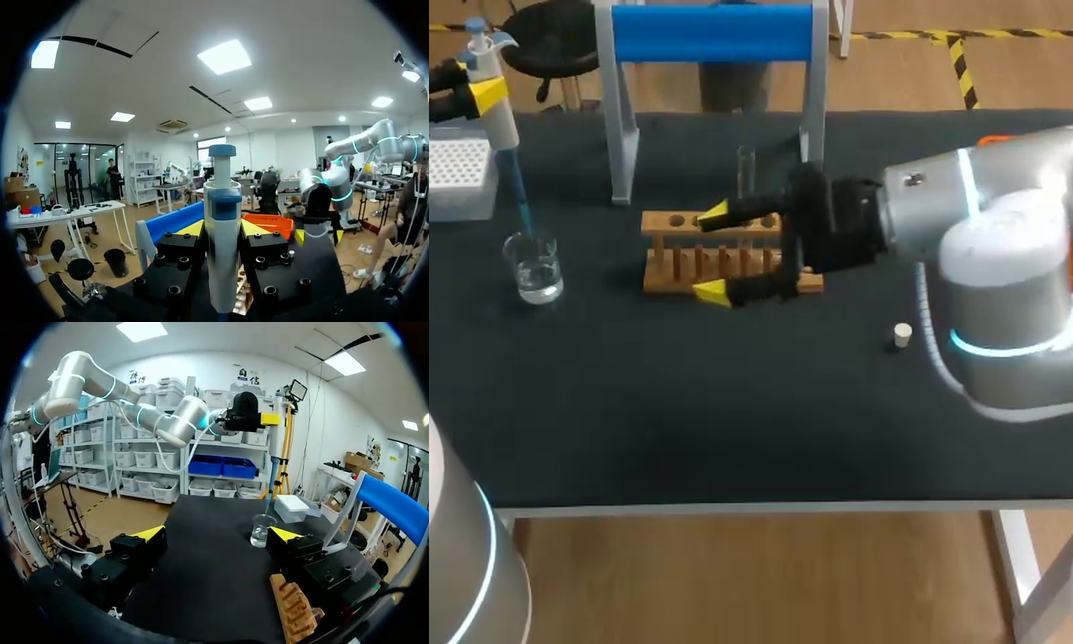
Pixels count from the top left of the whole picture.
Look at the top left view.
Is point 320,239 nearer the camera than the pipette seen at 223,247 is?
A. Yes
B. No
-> B.
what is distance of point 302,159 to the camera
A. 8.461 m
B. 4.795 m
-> B.
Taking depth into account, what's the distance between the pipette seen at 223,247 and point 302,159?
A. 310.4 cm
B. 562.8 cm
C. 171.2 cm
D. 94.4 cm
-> B.
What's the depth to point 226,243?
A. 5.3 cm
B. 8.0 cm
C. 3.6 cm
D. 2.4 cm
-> B.
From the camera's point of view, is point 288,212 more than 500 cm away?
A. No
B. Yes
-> A.
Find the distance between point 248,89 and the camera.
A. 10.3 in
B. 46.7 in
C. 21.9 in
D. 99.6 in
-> D.
